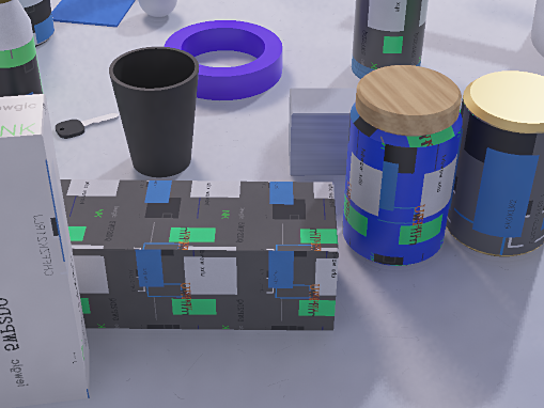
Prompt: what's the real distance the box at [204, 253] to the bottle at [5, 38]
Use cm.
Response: 28.9

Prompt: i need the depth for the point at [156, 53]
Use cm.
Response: 69.8

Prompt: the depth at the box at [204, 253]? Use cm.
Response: 53.6

